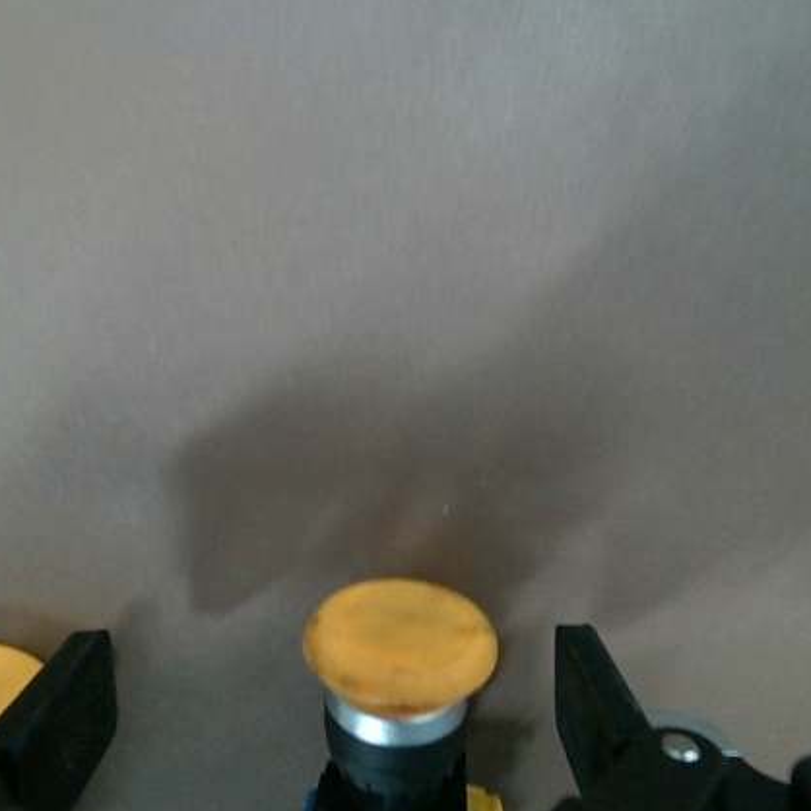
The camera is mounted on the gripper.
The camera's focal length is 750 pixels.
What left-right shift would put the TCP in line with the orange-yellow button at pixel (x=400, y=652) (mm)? Best guess: 13 millimeters to the right.
